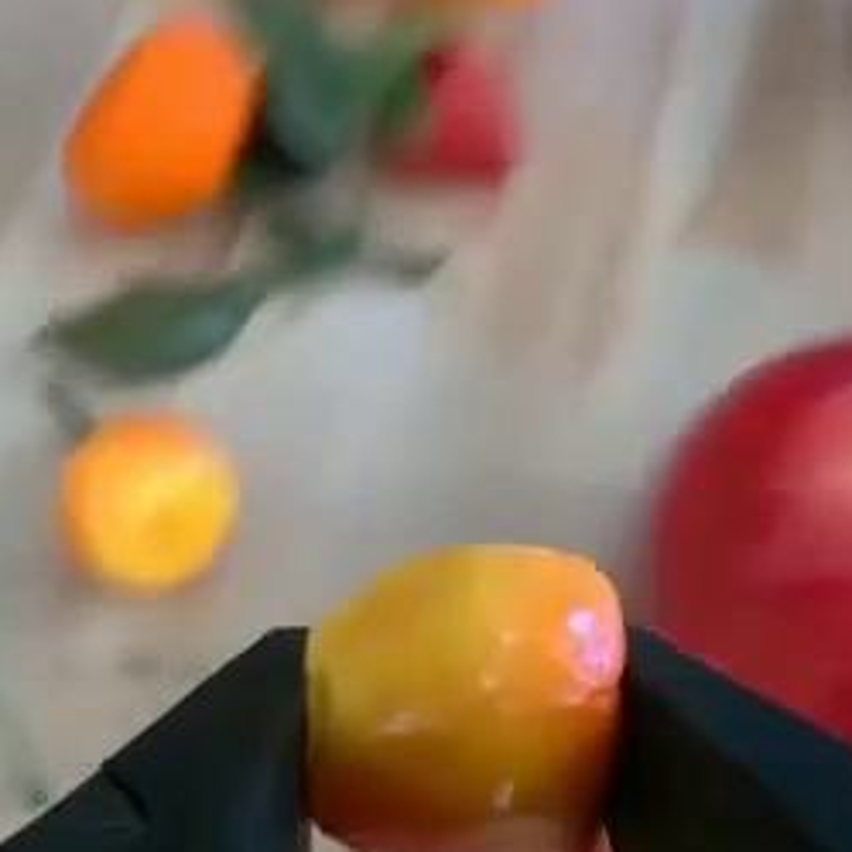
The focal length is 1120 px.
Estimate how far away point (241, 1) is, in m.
0.231
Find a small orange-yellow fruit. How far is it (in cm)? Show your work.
Pixel: (460, 710)
Endpoints: (305, 700), (616, 722)
Size in pixels = sqrt((616 - 305)^2 + (722 - 700)^2) = 312 px
True size ≈ 2.6 cm
Depth = focal length * true size / size in pixels = 1120 * 2.6 / 312 = 9.3 cm
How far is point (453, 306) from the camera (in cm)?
24.6
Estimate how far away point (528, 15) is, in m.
0.289
